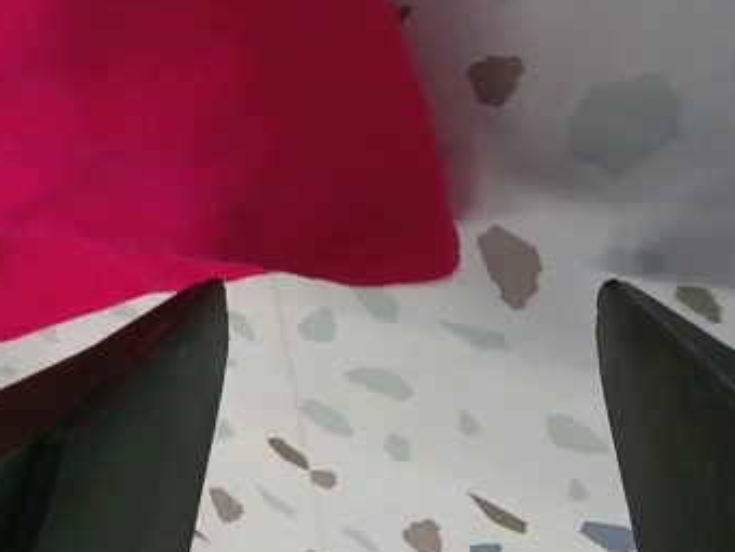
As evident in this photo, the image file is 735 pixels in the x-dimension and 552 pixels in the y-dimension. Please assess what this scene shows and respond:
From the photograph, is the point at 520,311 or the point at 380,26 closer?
the point at 380,26

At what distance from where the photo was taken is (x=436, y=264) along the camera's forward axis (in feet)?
0.482

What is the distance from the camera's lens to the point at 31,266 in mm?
202

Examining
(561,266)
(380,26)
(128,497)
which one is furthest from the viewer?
(561,266)

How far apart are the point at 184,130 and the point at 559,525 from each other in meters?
0.146

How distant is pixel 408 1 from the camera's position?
134 mm

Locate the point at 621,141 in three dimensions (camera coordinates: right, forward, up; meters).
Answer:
(0.042, 0.136, 0.022)

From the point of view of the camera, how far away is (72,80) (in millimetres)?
128

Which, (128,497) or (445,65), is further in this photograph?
(445,65)

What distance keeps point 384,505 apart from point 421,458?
0.104 ft

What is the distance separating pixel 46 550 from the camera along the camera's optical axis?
0.268ft

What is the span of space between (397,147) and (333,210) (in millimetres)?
14

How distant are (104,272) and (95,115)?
0.237 ft

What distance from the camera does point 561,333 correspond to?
17.2 cm

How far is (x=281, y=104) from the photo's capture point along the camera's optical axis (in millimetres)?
128

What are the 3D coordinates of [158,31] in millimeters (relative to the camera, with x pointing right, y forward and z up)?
(-30, 123, 36)

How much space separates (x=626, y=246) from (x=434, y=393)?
2.70 inches

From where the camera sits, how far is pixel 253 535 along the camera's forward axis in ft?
0.966

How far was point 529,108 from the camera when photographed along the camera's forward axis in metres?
0.139

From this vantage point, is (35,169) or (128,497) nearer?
(128,497)

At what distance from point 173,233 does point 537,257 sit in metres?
0.067

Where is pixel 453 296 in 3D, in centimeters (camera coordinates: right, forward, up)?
(1.8, 17.7, -0.4)

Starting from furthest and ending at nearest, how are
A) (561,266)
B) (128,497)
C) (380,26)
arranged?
(561,266) → (380,26) → (128,497)
